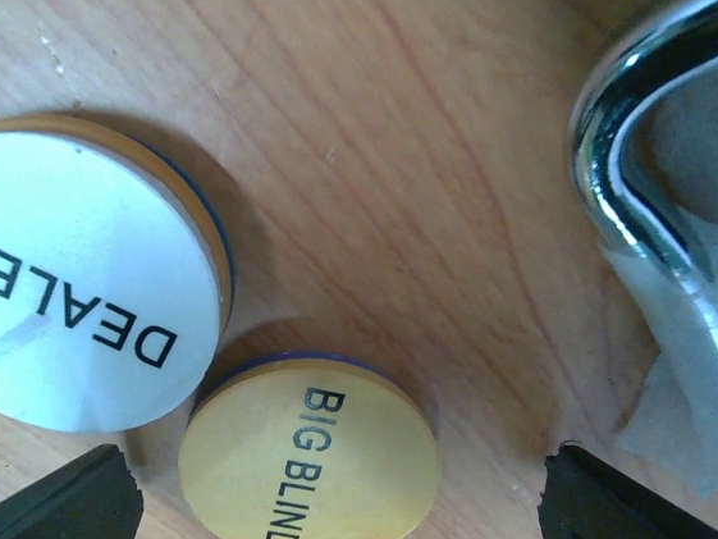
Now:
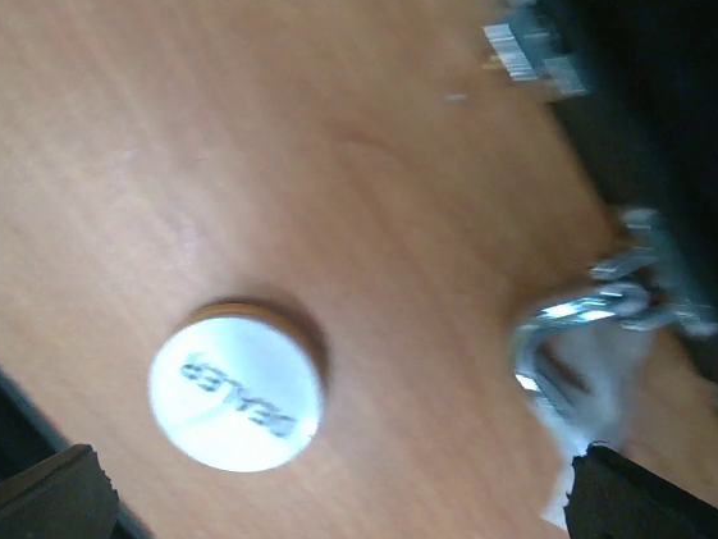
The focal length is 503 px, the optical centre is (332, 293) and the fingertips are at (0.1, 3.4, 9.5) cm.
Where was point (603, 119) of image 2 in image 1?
out of view
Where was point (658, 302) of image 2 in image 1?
out of view
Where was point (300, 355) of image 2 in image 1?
[156, 201]
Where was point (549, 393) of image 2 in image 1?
[646, 226]
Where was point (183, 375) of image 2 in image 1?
out of view
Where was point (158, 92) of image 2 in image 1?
out of view
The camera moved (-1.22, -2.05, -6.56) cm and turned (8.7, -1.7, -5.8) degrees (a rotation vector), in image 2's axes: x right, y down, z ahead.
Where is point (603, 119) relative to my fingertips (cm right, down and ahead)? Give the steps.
Match in image 1: out of view, so can't triangulate
Estimated depth: about 9.7 cm
Right of the camera = (x - centre x) * depth / focal length = (603 - 332) * 9.7 / 503 = 5.2 cm
Down from the camera = (y - centre y) * depth / focal length = (119 - 293) * 9.7 / 503 = -3.4 cm
Offset = (right, down, depth) - fingertips = (5.2, -3.4, 9.7) - (0.1, 3.4, 9.5) = (5.1, -6.8, 0.2) cm
Between the fingers? no
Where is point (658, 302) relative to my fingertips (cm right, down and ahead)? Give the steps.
Match in image 1: out of view, so can't triangulate
Estimated depth: about 10.9 cm
Right of the camera = (x - centre x) * depth / focal length = (658 - 332) * 10.9 / 503 = 7.1 cm
Down from the camera = (y - centre y) * depth / focal length = (302 - 293) * 10.9 / 503 = 0.2 cm
Offset = (right, down, depth) - fingertips = (7.1, 0.2, 10.9) - (0.1, 3.4, 9.5) = (7.0, -3.2, 1.4) cm
Between the fingers? no
